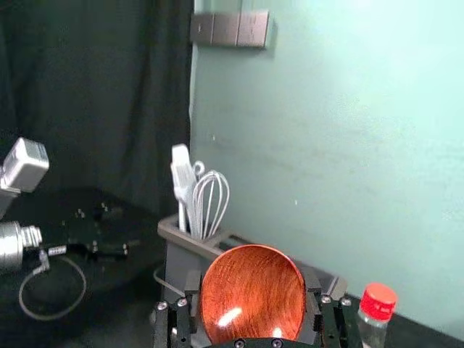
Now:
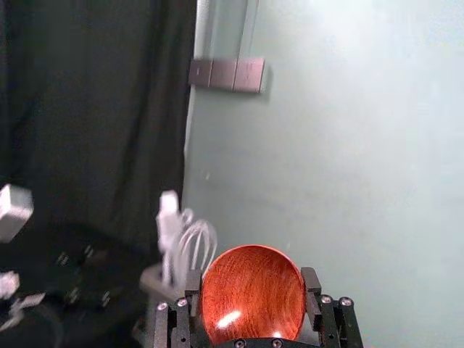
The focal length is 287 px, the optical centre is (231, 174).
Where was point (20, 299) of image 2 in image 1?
[44, 250]
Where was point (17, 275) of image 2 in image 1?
[38, 229]
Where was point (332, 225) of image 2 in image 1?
[338, 181]
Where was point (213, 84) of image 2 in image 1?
[216, 41]
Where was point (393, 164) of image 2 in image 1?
[401, 117]
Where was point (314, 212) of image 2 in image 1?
[320, 169]
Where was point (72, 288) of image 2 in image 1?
[92, 241]
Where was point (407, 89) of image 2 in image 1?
[420, 37]
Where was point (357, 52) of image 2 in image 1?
out of view
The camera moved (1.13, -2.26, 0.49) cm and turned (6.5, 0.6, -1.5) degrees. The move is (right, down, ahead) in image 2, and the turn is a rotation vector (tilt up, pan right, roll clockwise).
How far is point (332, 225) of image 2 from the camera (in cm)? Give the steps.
Match in image 1: (338, 181)
Lens distortion: small
With the camera's turn undone = (338, 181) rotated by (-6.5, -0.6, 1.5) degrees = (335, 217)
Disparity in y = 217 - 225 = -8 px, too small to triangulate
Depth ~ 80.4 cm
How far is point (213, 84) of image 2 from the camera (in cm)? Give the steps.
Match in image 1: (216, 41)
Lens distortion: small
With the camera's turn undone = (216, 41) rotated by (-6.5, -0.6, 1.5) degrees = (217, 78)
Disparity in y = 78 - 84 = -6 px, too small to triangulate
Depth ~ 90.5 cm
